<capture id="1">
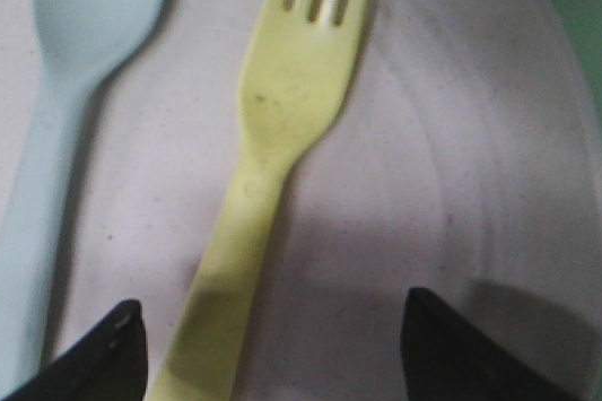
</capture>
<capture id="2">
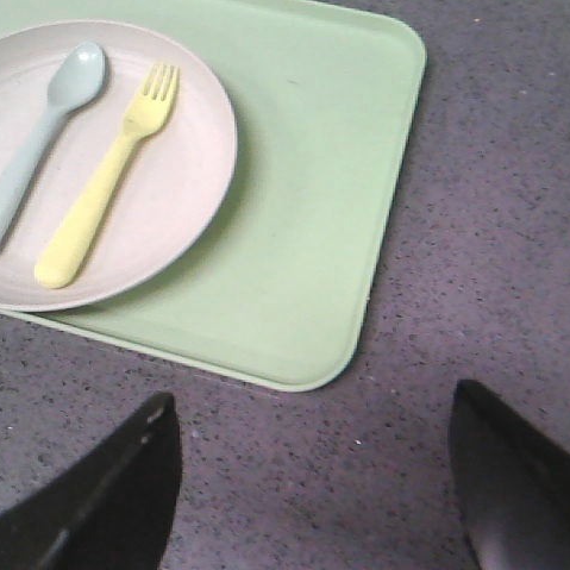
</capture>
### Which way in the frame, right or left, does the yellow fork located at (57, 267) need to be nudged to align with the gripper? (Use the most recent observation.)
right

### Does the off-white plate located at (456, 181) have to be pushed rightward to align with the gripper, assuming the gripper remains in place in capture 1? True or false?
false

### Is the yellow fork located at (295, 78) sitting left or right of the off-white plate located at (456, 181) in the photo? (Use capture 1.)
left

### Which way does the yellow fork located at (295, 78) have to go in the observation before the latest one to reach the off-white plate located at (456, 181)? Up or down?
down

